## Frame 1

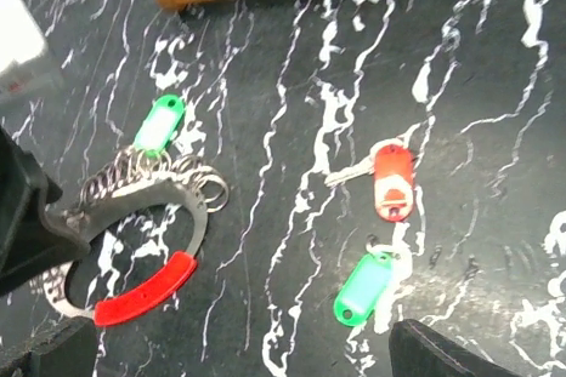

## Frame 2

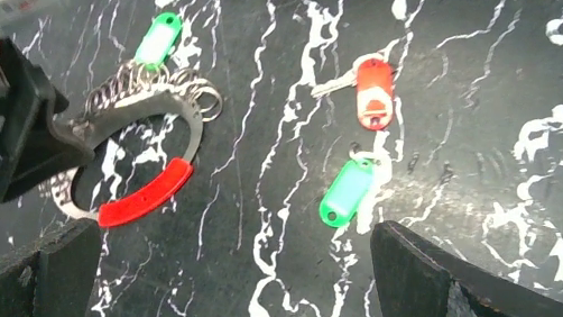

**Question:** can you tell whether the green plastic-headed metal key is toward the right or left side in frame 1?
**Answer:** left

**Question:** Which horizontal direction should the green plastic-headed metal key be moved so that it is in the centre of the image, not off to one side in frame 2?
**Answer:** right

